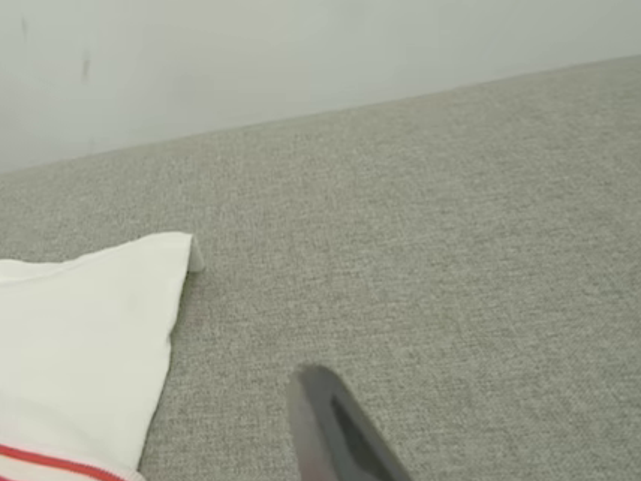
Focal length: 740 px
- Could you estimate how far point (140, 361) is from the camera, in millimeters?
- That's 213 millimeters.
- What distance is there between point (444, 427) and point (140, 361), in millimeters?
- Estimated: 87 millimeters.
- Estimate the true distance between point (74, 110) and point (271, 342). Measure in millimeters.
- Straight line: 353 millimeters.
- I'd like to know the distance between point (575, 54) and point (438, 429). Measure in millimeters.
- Just about 413 millimeters.
- Estimate depth: point (444, 427). Measure in millimeters.
- Estimated at 192 millimeters.
- How far is point (575, 54) from where the picture was taken, in millimeters?
- Depth: 544 millimeters.
- For this image, determine the depth of point (74, 110). Measure in millimeters.
- Maybe 511 millimeters.
- Say whether point (438, 429) is located less than 420 millimeters from the camera that shot this. (Y/N)
- Y
